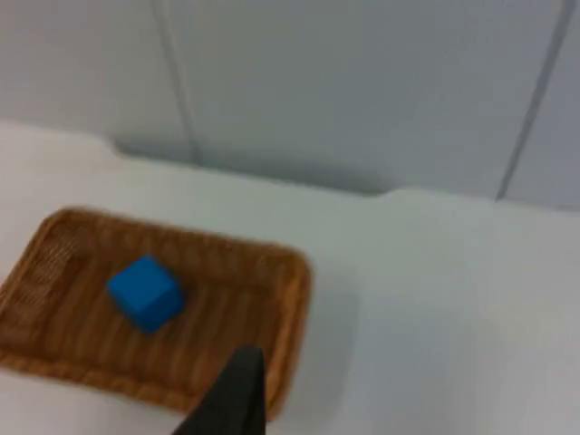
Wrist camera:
For a 4.5 inches opening, is the blue cube at pixel (145, 292) narrow enough? Return a boolean.
True

Can you measure the basket at pixel (294, 299) to the blue cube at pixel (145, 292)? Tell me briefly.
Around 6 inches, point to point.

